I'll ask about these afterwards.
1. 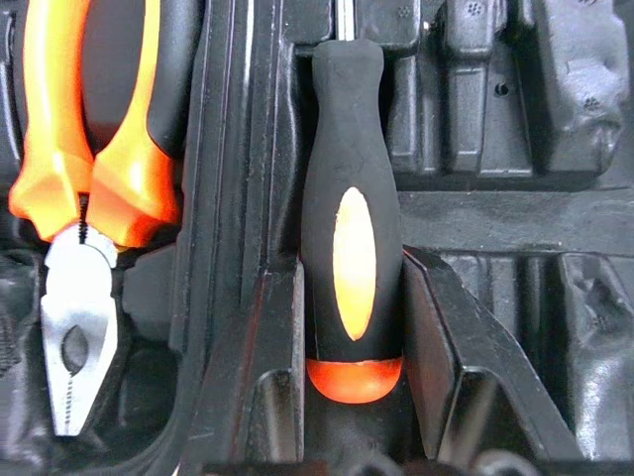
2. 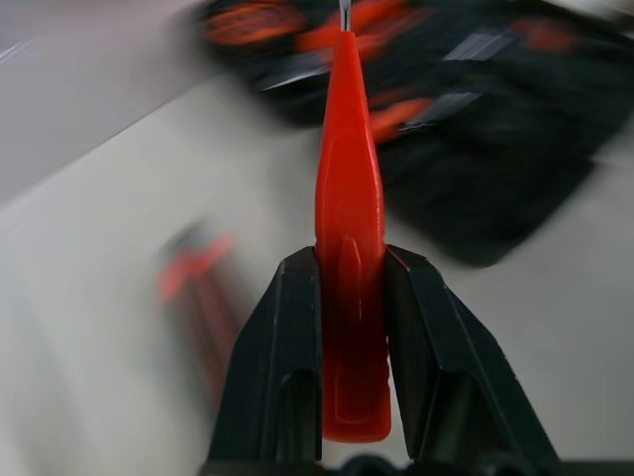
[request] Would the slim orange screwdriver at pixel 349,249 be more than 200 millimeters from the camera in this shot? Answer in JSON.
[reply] {"value": false}
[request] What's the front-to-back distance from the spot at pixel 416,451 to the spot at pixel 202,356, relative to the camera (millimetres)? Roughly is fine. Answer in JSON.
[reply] {"value_mm": 101}
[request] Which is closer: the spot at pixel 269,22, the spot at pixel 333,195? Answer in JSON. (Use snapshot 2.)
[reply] {"value": "spot at pixel 333,195"}
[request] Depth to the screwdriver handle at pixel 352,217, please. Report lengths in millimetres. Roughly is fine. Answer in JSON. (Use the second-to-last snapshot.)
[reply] {"value_mm": 78}
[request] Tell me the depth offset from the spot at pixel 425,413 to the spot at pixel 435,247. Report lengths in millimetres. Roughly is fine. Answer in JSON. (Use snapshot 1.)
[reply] {"value_mm": 33}
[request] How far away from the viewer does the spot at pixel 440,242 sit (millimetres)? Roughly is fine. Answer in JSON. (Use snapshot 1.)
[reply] {"value_mm": 103}
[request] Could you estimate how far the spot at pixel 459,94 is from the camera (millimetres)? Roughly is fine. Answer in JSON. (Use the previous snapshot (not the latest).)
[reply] {"value_mm": 95}
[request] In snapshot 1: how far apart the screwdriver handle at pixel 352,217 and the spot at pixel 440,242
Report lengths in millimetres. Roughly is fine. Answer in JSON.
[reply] {"value_mm": 36}
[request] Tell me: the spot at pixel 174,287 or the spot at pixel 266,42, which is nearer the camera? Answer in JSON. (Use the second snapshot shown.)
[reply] {"value": "spot at pixel 174,287"}
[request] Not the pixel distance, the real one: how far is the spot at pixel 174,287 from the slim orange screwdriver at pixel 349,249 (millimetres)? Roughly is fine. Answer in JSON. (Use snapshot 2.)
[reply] {"value_mm": 127}
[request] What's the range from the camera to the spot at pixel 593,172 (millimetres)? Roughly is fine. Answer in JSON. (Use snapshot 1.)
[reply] {"value_mm": 92}
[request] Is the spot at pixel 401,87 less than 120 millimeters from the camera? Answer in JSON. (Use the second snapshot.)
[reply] {"value": false}
